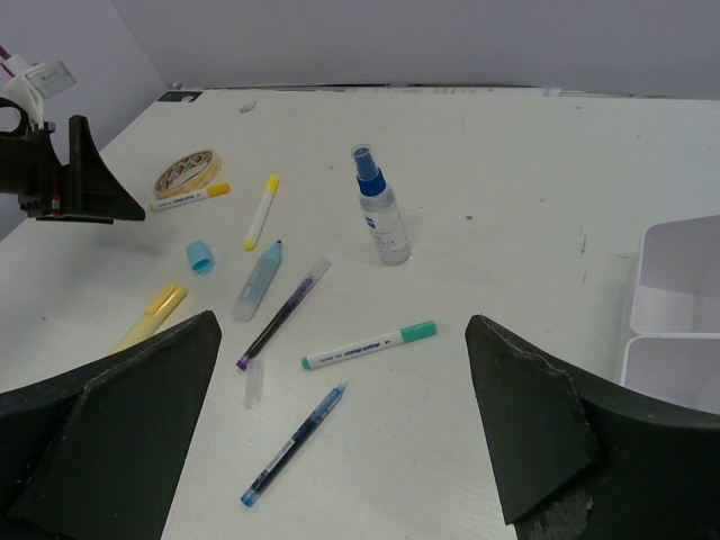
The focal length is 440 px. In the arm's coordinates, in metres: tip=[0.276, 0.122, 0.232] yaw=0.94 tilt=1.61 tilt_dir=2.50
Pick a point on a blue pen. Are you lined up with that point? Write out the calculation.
Blue pen: at (306, 430)
Spot straight below the gripper: (435, 497)
Offset right in the image: about -0.098 m
Offset up in the image: about 0.055 m
Image right, in the arm's axes = (cos(yaw), sin(yaw)) = (cos(0.94), sin(0.94)) = (0.590, 0.808)
Image up, in the arm's axes = (-sin(yaw), cos(yaw)) = (-0.808, 0.590)
Move = offset right * image right + offset up * image up = -0.098 * (0.590, 0.808) + 0.055 * (-0.808, 0.590) = (-0.102, -0.047) m
Target = tip + move = (0.276, 0.122) + (-0.102, -0.047) = (0.174, 0.075) m
Distance to move = sqrt((-0.102)^2 + (-0.047)^2) = 0.112 m
Lined up (within 0.02 m)? 0.112 >= 0.02, so no
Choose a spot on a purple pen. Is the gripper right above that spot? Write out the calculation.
Purple pen: at (316, 272)
Spot straight below the gripper: (435, 497)
Offset right in the image: about -0.099 m
Offset up in the image: about 0.221 m
Image right, in the arm's axes = (cos(yaw), sin(yaw)) = (cos(0.94), sin(0.94)) = (0.590, 0.808)
Image up, in the arm's axes = (-sin(yaw), cos(yaw)) = (-0.808, 0.590)
Move = offset right * image right + offset up * image up = -0.099 * (0.590, 0.808) + 0.221 * (-0.808, 0.590) = (-0.237, 0.050) m
Target = tip + move = (0.276, 0.122) + (-0.237, 0.050) = (0.039, 0.172) m
Distance to move = sqrt((-0.237)^2 + 0.050^2) = 0.242 m
Lined up (within 0.02 m)? 0.242 >= 0.02, so no
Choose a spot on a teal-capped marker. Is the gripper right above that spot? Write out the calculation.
Teal-capped marker: at (421, 331)
Spot straight below the gripper: (435, 497)
Offset right in the image: about 0.003 m
Offset up in the image: about 0.130 m
Image right, in the arm's axes = (cos(yaw), sin(yaw)) = (cos(0.94), sin(0.94)) = (0.590, 0.808)
Image up, in the arm's axes = (-sin(yaw), cos(yaw)) = (-0.808, 0.590)
Move = offset right * image right + offset up * image up = 0.003 * (0.590, 0.808) + 0.130 * (-0.808, 0.590) = (-0.103, 0.079) m
Target = tip + move = (0.276, 0.122) + (-0.103, 0.079) = (0.173, 0.201) m
Distance to move = sqrt((-0.103)^2 + 0.079^2) = 0.130 m
Lined up (within 0.02 m)? 0.130 >= 0.02, so no
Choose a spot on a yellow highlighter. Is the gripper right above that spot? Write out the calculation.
Yellow highlighter: at (173, 293)
Spot straight below the gripper: (435, 497)
Offset right in the image: about -0.267 m
Offset up in the image: about 0.223 m
Image right, in the arm's axes = (cos(yaw), sin(yaw)) = (cos(0.94), sin(0.94)) = (0.590, 0.808)
Image up, in the arm's axes = (-sin(yaw), cos(yaw)) = (-0.808, 0.590)
Move = offset right * image right + offset up * image up = -0.267 * (0.590, 0.808) + 0.223 * (-0.808, 0.590) = (-0.338, -0.084) m
Target = tip + move = (0.276, 0.122) + (-0.338, -0.084) = (-0.062, 0.038) m
Distance to move = sqrt((-0.338)^2 + (-0.084)^2) = 0.348 m
Lined up (within 0.02 m)? 0.348 >= 0.02, so no
